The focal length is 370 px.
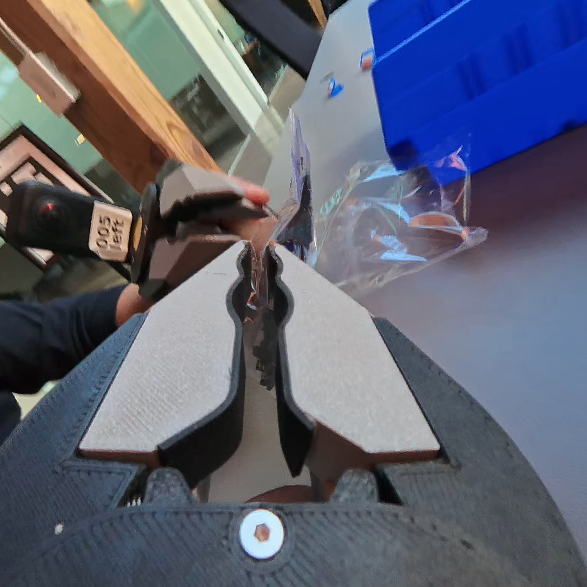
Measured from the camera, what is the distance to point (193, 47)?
400.9 cm

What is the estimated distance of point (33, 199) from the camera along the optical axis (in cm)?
22.0

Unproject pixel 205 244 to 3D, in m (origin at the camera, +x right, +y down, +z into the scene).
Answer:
(-0.042, -0.023, 0.166)

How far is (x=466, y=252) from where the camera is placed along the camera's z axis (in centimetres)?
22.2

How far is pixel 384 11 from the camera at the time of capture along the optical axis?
35.5 centimetres

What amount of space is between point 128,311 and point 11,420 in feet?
0.51

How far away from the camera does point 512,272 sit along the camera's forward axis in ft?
0.65

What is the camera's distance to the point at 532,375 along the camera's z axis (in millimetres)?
160

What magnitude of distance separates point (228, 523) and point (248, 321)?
10.4 centimetres

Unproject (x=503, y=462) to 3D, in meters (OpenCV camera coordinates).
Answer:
(0.035, 0.028, 0.068)

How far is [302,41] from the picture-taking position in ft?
3.83

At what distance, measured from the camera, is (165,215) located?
0.706 feet

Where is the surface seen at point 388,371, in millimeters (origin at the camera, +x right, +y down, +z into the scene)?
(19, 16, 83)

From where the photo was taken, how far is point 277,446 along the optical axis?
0.20 m
